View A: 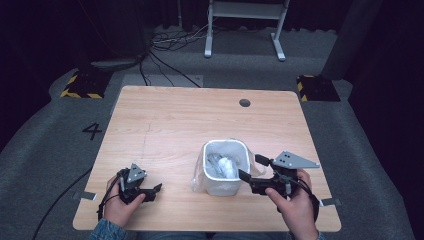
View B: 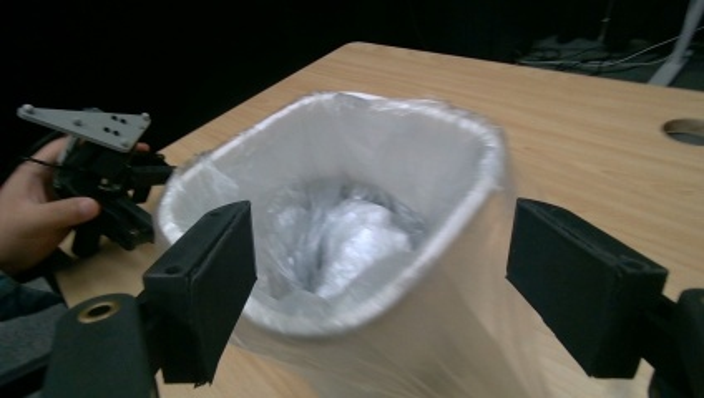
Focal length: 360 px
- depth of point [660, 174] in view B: 325 millimeters
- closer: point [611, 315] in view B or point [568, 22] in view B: point [611, 315] in view B
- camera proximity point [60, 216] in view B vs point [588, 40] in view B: point [60, 216] in view B
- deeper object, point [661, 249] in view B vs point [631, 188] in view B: point [631, 188] in view B
